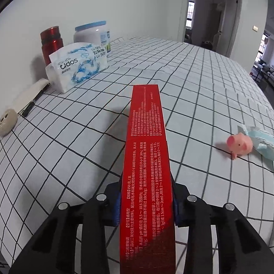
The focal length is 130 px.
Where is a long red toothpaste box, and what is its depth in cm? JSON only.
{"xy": [146, 147], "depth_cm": 10.5}
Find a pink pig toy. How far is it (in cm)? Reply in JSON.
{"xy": [239, 145], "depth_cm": 15.2}
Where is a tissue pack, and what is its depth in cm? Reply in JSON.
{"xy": [77, 65], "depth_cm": 24.0}
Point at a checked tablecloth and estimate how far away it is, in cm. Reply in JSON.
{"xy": [210, 84], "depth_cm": 30.7}
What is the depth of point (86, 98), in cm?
24.1
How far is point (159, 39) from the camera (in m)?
0.724
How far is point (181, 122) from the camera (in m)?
0.207
